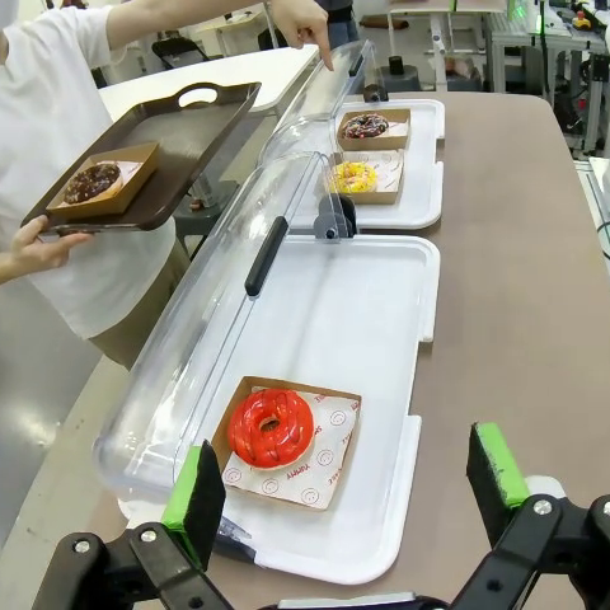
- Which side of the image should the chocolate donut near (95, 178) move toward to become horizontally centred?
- Right
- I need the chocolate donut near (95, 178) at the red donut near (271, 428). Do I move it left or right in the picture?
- Right
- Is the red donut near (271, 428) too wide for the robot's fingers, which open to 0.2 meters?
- No
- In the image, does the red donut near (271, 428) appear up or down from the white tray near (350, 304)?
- Down
